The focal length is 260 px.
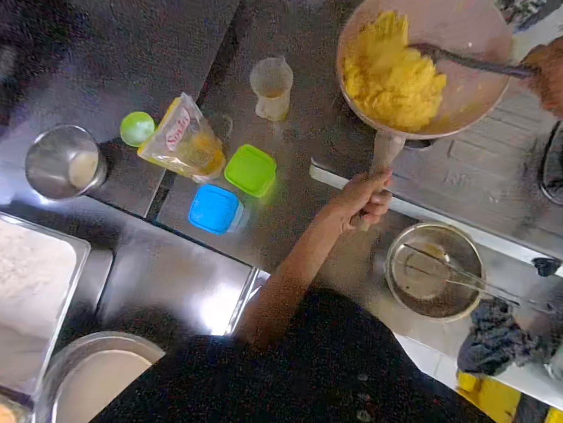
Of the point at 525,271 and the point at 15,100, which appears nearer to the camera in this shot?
the point at 525,271

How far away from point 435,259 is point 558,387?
32.9 cm

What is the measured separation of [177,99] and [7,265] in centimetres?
70.9

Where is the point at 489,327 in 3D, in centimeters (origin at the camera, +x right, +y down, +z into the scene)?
(47.5, 26.3, 60.1)

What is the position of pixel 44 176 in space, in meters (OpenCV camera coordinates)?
(-0.579, -0.086, 0.640)

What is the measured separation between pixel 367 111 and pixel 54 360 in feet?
2.78

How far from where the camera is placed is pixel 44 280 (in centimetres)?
72.8

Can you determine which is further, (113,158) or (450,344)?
(113,158)

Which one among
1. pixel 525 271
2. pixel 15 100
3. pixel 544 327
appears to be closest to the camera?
pixel 544 327

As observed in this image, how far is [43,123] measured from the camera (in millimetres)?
872

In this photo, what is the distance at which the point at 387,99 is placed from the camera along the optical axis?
52.0 centimetres

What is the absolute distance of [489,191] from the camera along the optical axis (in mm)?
544

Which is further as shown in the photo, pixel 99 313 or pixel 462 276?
pixel 99 313

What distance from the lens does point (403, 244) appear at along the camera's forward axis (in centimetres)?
65.0

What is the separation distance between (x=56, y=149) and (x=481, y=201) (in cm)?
99.6

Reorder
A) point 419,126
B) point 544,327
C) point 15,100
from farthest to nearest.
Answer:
point 15,100 > point 544,327 > point 419,126

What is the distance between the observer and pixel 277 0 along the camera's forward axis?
982mm

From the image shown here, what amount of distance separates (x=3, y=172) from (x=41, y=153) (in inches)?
11.10

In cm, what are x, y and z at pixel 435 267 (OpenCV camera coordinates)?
(37.2, 13.4, 63.5)

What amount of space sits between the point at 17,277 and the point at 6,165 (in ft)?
1.09

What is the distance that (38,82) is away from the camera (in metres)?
0.82

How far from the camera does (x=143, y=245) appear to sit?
784mm

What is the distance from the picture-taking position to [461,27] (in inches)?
32.78
